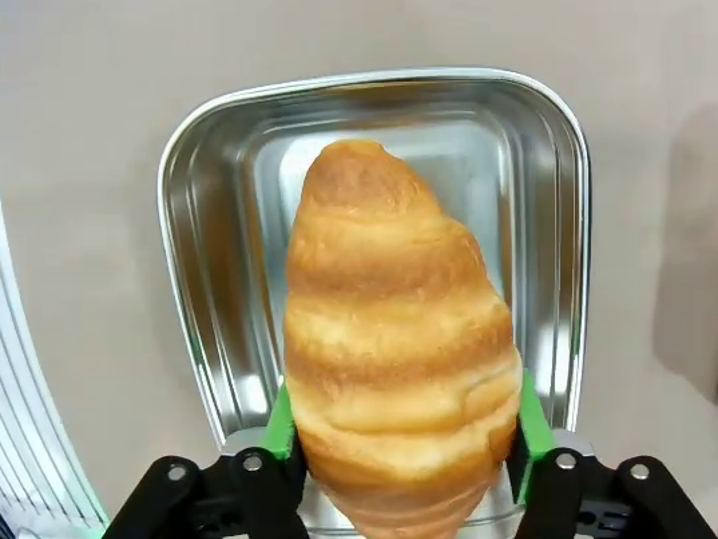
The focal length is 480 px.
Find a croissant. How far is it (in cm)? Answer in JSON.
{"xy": [393, 343], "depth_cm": 10.1}
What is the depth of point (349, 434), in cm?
10.2
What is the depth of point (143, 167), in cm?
18.4
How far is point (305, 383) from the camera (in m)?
0.106
